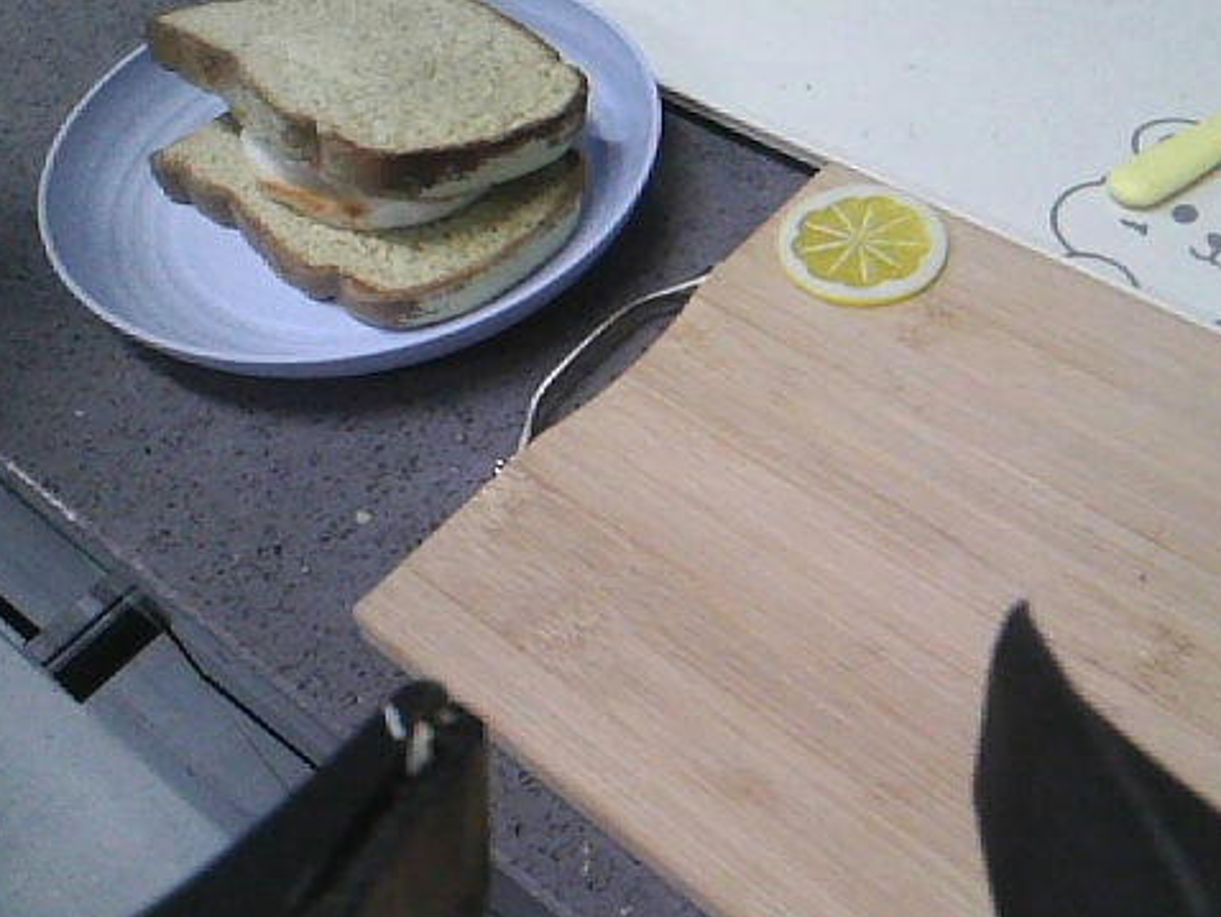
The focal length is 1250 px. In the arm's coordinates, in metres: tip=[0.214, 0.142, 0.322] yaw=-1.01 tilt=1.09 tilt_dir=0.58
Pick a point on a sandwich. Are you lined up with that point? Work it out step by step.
Sandwich: pixel (389, 154)
Spot straight below the gripper: below the picture
Offset right in the picture ≈ -0.107 m
Offset up in the picture ≈ 0.277 m
Picture right, in the arm's axes = (cos(yaw), sin(yaw)) = (cos(-1.01), sin(-1.01)) = (0.532, -0.847)
Picture up, in the arm's axes = (-sin(yaw), cos(yaw)) = (0.847, 0.532)
Move = offset right × picture right + offset up × picture up = -0.107 × (0.532, -0.847) + 0.277 × (0.847, 0.532) = (0.178, 0.238) m
Target = tip + move = (0.214, 0.142) + (0.178, 0.238) = (0.392, 0.380) m
Distance to move = √(0.178² + 0.238²) = 0.297 m
Lined up (within 0.02 m)? 0.297 ≥ 0.02, so no
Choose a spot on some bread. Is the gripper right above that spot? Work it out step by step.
Bread: pixel (394, 277)
Spot straight below the gripper: below the picture
Offset right in the picture ≈ -0.115 m
Offset up in the picture ≈ 0.267 m
Picture right, in the arm's axes = (cos(yaw), sin(yaw)) = (cos(-1.01), sin(-1.01)) = (0.532, -0.847)
Picture up, in the arm's axes = (-sin(yaw), cos(yaw)) = (0.847, 0.532)
Move = offset right × picture right + offset up × picture up = -0.115 × (0.532, -0.847) + 0.267 × (0.847, 0.532) = (0.165, 0.239) m
Target = tip + move = (0.214, 0.142) + (0.165, 0.239) = (0.379, 0.381) m
Distance to move = √(0.165² + 0.239²) = 0.290 m
Lined up (within 0.02 m)? 0.290 ≥ 0.02, so no
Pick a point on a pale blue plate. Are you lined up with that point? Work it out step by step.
Pale blue plate: pixel (169, 277)
Spot straight below the gripper: below the picture
Offset right in the picture ≈ -0.204 m
Offset up in the picture ≈ 0.290 m
Picture right, in the arm's axes = (cos(yaw), sin(yaw)) = (cos(-1.01), sin(-1.01)) = (0.532, -0.847)
Picture up, in the arm's axes = (-sin(yaw), cos(yaw)) = (0.847, 0.532)
Move = offset right × picture right + offset up × picture up = -0.204 × (0.532, -0.847) + 0.290 × (0.847, 0.532) = (0.137, 0.327) m
Target = tip + move = (0.214, 0.142) + (0.137, 0.327) = (0.351, 0.469) m
Distance to move = √(0.137² + 0.327²) = 0.355 m
Lined up (within 0.02 m)? 0.355 ≥ 0.02, so no
